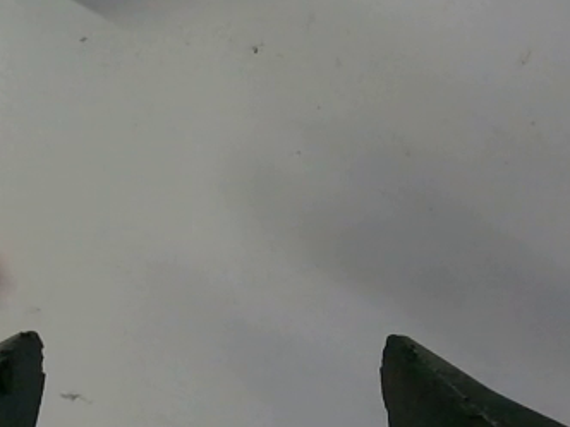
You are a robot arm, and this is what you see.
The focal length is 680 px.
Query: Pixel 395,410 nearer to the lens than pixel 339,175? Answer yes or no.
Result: yes
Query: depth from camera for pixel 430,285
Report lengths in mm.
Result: roughly 275 millimeters
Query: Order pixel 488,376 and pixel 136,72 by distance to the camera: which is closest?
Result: pixel 136,72
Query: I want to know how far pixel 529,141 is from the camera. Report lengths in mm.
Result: roughly 262 millimeters
